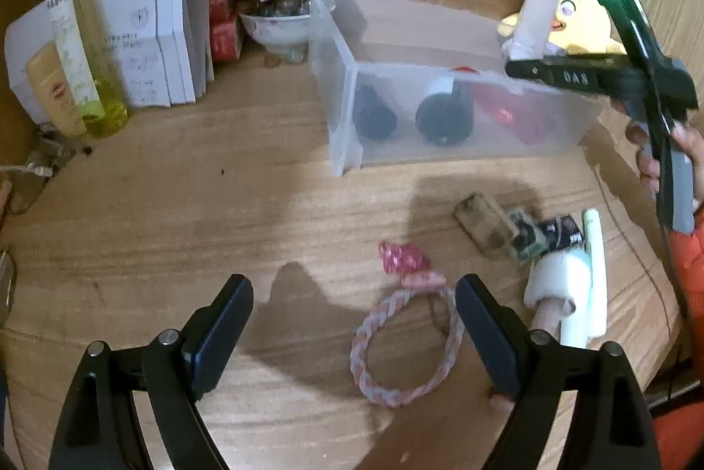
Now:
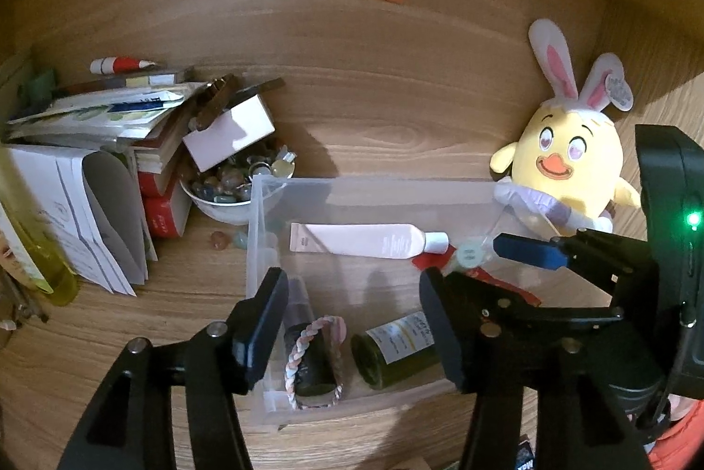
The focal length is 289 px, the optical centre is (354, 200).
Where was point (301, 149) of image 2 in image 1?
hidden
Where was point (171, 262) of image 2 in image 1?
[226, 81]
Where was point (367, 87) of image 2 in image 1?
out of view
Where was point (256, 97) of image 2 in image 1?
out of view
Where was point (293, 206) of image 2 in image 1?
[342, 17]
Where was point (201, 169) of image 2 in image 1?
out of view
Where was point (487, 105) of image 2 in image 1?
out of view
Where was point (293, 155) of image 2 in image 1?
out of view
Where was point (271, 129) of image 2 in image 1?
out of view
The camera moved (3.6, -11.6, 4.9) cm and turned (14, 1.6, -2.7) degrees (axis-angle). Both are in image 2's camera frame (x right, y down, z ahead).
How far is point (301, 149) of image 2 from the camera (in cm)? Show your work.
Match in image 1: hidden, so can't triangulate
Depth by eye ≈ 31.4 cm
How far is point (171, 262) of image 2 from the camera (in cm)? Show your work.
Match in image 1: (226, 81)
Lens distortion: too large to triangulate
Depth by eye ≈ 21.4 cm
